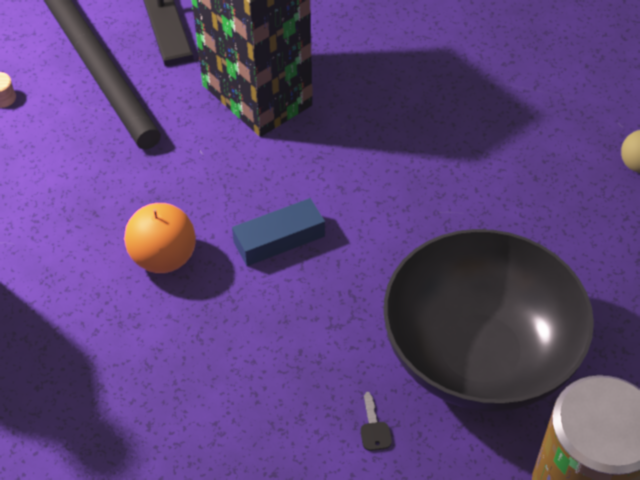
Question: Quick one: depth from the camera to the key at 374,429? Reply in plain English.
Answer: In this image, the depth of the key at 374,429 is roughly 0.859 m.

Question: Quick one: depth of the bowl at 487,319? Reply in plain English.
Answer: In this image, the depth of the bowl at 487,319 is roughly 0.919 m.

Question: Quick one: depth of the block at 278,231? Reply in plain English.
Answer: In this image, the depth of the block at 278,231 is roughly 0.955 m.

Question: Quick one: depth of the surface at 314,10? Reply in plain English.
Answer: In this image, the depth of the surface at 314,10 is roughly 1.162 m.

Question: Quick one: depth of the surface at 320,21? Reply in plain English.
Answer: In this image, the depth of the surface at 320,21 is roughly 1.151 m.

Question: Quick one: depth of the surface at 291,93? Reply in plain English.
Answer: In this image, the depth of the surface at 291,93 is roughly 1.040 m.

